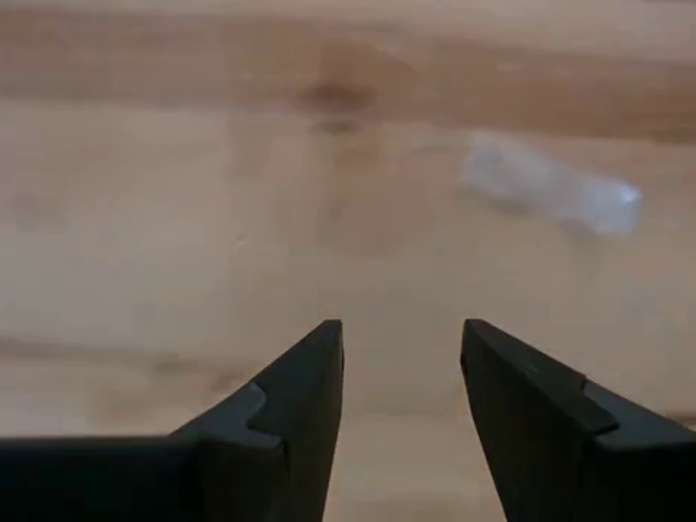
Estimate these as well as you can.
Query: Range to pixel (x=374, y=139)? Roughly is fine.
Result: I'd say 15 cm.
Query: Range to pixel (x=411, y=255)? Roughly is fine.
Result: I'd say 16 cm.
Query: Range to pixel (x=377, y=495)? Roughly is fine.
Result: I'd say 17 cm.
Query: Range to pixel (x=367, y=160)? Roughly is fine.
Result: I'd say 15 cm.
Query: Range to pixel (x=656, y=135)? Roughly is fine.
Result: I'd say 15 cm.
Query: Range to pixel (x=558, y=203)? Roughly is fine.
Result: I'd say 15 cm.
